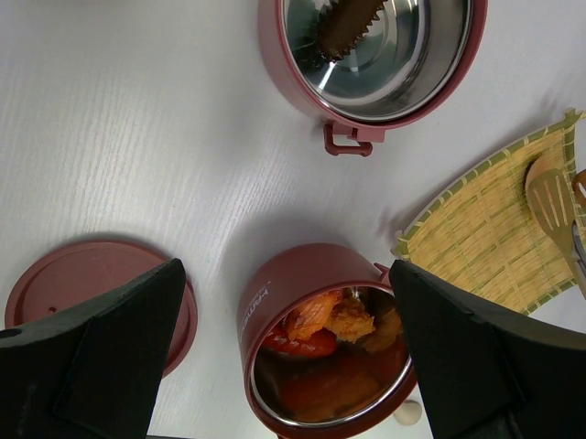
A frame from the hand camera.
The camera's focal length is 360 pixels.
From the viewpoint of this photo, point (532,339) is 0.07 meters away.
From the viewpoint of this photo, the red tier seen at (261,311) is 0.26 meters away.
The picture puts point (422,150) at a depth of 0.33 meters.
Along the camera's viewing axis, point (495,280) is 0.40 meters out.
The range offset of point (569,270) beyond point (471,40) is 0.17 meters.
